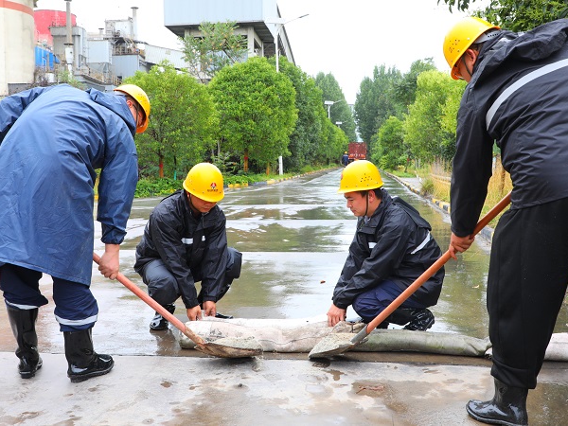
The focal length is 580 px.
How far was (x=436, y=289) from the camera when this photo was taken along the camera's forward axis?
135 inches

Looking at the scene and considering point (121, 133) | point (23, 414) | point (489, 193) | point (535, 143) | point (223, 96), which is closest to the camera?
point (535, 143)

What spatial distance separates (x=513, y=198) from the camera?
2.31 meters

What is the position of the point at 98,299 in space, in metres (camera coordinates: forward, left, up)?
(4.89, 1.56, -0.73)

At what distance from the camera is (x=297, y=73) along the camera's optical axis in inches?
1479

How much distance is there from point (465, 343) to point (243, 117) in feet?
83.0

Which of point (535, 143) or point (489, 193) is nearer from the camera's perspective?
point (535, 143)

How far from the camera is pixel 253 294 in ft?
16.7

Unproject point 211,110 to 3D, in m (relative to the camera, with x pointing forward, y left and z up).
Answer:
(22.43, 2.80, 3.97)

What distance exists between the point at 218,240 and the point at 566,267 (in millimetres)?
2322

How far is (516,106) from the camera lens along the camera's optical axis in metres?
2.23

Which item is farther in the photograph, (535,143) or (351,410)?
(351,410)

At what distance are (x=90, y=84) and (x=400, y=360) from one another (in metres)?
40.9

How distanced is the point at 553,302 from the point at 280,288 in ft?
10.7

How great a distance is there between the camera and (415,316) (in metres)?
3.63

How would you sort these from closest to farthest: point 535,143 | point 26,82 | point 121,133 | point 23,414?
point 535,143 → point 23,414 → point 121,133 → point 26,82

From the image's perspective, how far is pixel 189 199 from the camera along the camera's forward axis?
3.88m

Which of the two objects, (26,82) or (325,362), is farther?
(26,82)

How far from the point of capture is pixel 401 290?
3468 millimetres

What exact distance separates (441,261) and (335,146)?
63879 mm

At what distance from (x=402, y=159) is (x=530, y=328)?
125 feet

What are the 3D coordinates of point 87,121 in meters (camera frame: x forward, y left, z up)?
(2.95, 1.00, 0.46)

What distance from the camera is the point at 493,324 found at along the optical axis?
2415 millimetres
